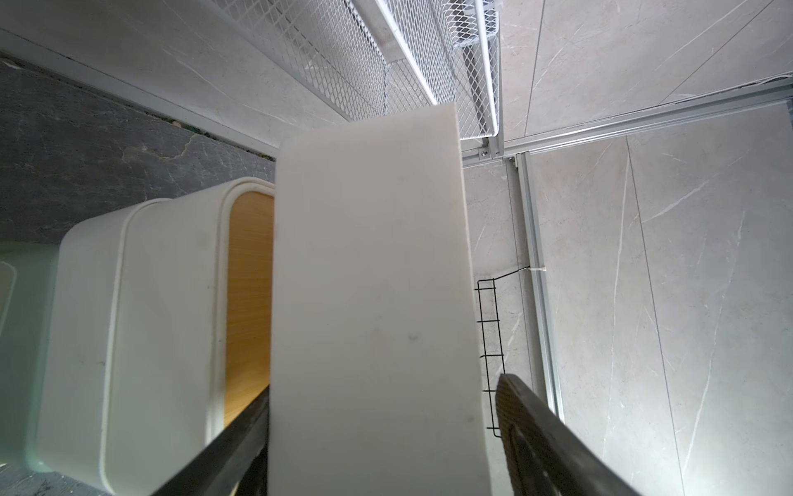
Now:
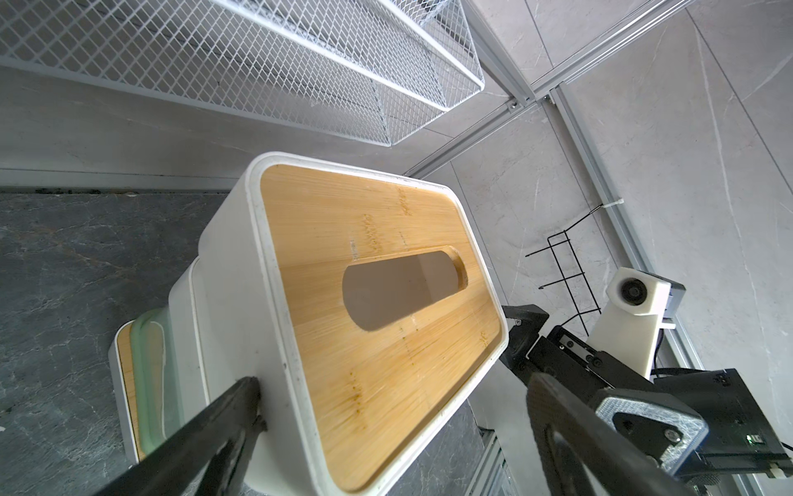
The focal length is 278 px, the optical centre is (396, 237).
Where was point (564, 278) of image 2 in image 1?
[482, 320]
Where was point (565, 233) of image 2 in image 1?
[493, 281]
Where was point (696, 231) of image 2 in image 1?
[588, 310]
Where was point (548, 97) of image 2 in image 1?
[513, 159]
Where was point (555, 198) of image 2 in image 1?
[494, 248]
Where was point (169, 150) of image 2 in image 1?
[98, 32]
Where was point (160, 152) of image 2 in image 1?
[82, 29]
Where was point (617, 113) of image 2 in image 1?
[560, 195]
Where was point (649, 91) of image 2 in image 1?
[586, 188]
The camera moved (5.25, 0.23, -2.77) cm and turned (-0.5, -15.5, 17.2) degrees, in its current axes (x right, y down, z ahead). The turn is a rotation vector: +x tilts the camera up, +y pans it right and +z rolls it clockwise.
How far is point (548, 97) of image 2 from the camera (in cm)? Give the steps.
Same point in image 1: (513, 159)
Lens distortion: small, but non-square pixels can throw off triangulation
Depth by eye ≈ 62.3 cm
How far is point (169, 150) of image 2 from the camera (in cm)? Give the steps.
Same point in image 1: (98, 32)
Lens distortion: small, but non-square pixels can throw off triangulation
Depth by eye ≈ 38.4 cm
